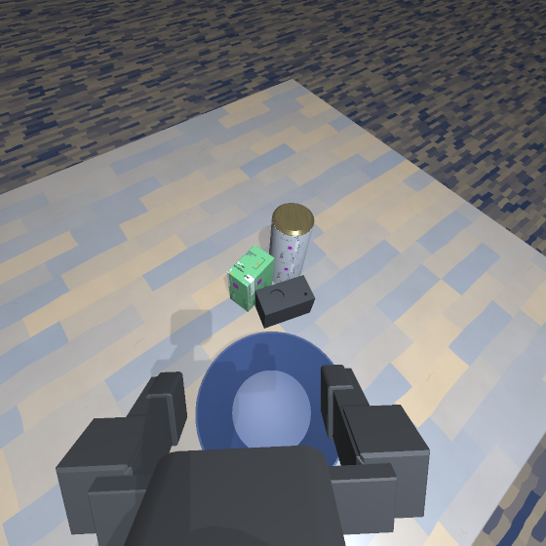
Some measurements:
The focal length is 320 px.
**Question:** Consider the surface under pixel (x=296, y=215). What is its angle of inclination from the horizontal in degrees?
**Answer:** 0

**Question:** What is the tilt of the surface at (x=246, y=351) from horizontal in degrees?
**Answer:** 50

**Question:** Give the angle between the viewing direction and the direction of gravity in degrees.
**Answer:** 31

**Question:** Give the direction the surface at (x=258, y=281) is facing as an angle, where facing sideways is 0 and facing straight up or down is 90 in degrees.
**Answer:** 1

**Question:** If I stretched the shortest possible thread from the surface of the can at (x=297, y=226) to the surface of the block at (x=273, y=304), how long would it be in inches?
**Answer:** 0.5

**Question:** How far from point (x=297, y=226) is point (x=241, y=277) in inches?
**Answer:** 3.8

